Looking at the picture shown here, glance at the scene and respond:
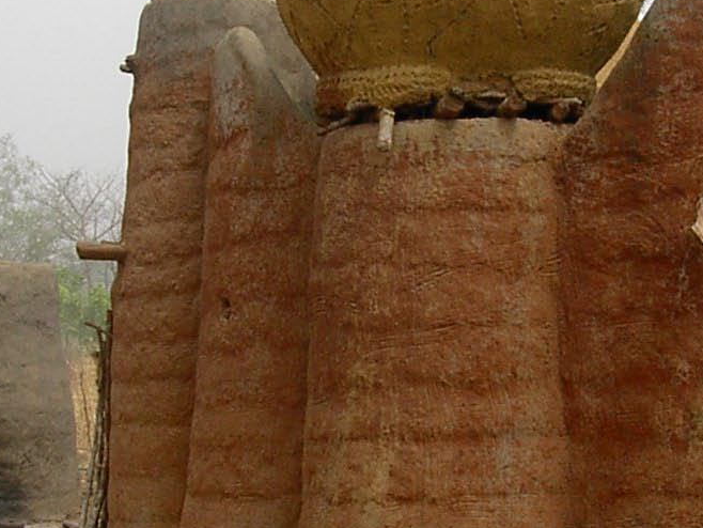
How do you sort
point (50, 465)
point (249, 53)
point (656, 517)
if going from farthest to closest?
point (50, 465), point (249, 53), point (656, 517)

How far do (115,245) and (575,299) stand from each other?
155 inches

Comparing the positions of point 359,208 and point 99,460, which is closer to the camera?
point 359,208

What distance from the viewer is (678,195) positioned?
326 inches

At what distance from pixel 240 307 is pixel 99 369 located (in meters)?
3.41

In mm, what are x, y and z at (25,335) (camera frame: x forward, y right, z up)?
(17413, -3251, -705)

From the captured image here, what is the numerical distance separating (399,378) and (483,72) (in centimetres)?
166

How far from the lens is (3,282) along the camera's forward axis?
687 inches

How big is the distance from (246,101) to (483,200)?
6.40 ft

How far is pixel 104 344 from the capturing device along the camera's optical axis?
12.3 m

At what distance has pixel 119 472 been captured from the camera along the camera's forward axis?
1093 centimetres

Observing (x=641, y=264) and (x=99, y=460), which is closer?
(x=641, y=264)

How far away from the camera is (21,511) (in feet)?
56.5

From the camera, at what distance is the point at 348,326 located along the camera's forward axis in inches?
343

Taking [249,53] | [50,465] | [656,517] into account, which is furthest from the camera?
[50,465]

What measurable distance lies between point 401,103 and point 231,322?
1.77 metres

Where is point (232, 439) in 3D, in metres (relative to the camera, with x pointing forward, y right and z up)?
(9.65, -0.66, -0.98)

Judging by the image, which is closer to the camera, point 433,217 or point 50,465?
point 433,217

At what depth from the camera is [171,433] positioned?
1066 centimetres

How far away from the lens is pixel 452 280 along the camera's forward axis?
851cm

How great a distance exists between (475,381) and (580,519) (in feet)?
2.85

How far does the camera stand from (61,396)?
57.4ft

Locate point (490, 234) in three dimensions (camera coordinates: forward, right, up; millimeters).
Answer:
(8546, 694, 146)
